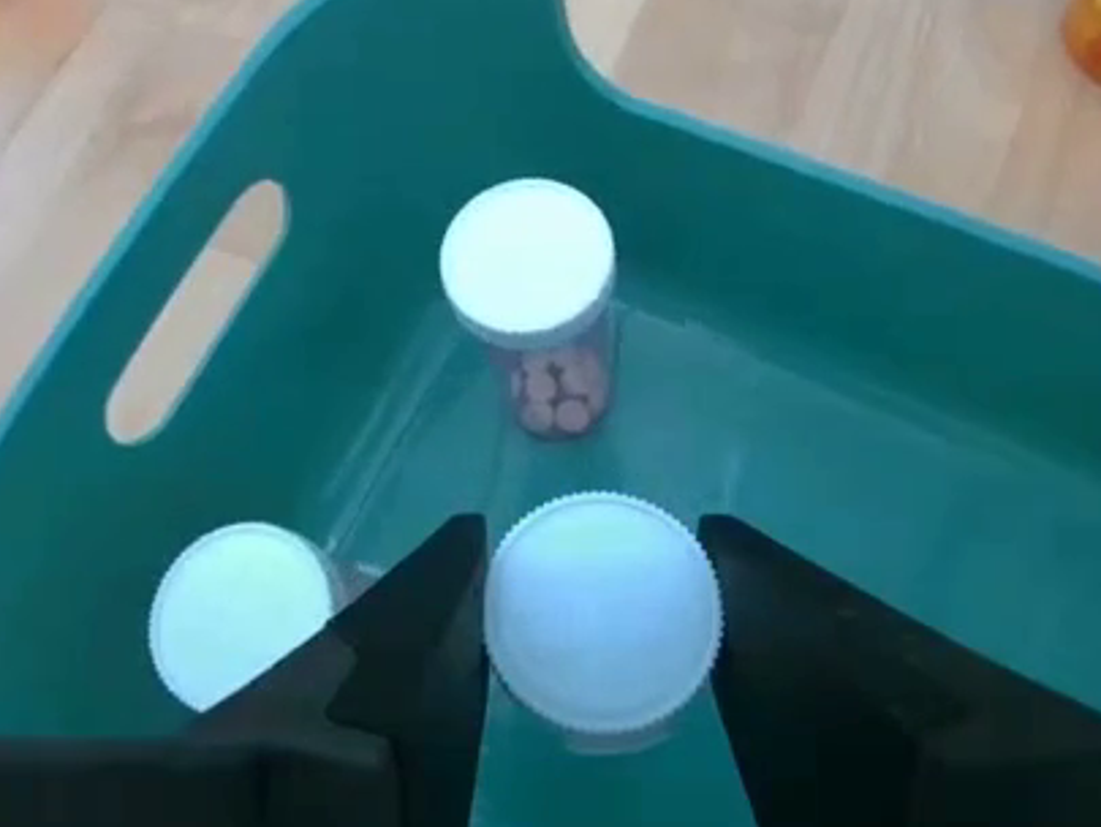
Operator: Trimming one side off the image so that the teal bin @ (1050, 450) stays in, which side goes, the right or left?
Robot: Left
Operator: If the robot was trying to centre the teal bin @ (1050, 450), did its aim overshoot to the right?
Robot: No
